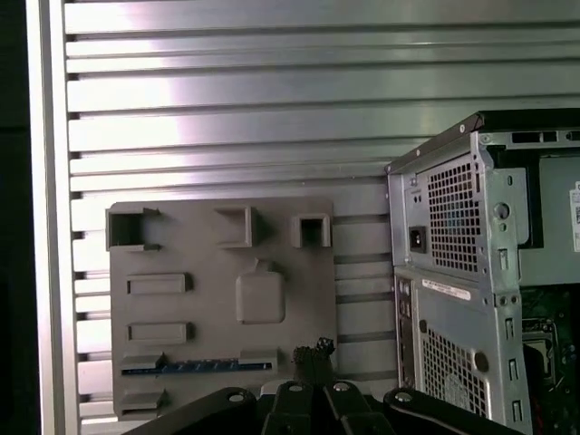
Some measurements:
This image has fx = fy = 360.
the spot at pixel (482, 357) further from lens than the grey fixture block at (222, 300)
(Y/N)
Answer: N
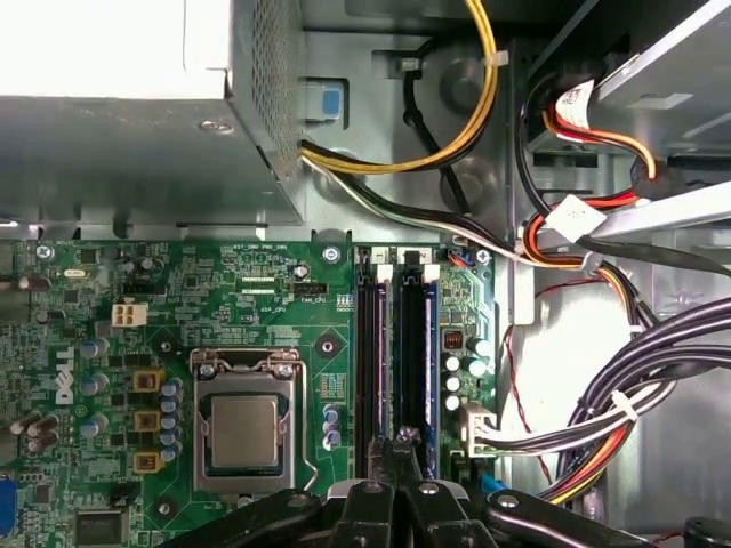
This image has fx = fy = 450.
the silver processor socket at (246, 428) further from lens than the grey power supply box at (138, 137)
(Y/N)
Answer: Y
